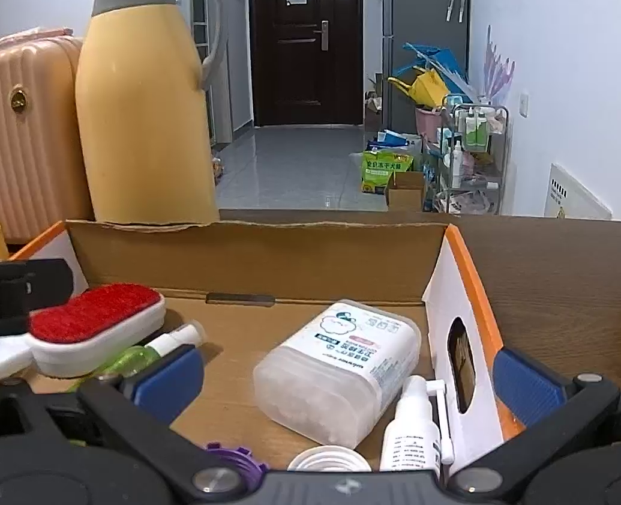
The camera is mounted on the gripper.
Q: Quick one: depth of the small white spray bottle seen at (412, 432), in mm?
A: It's roughly 199 millimetres from the lens.
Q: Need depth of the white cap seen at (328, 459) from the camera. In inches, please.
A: It's about 7.8 inches away.
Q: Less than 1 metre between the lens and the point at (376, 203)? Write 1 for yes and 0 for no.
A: 0
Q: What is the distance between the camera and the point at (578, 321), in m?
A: Estimated at 0.308 metres.
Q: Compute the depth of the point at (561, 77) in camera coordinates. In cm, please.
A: Maybe 117.1 centimetres.
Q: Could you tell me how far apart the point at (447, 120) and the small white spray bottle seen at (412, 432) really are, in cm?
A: Best guess: 195.8 centimetres.
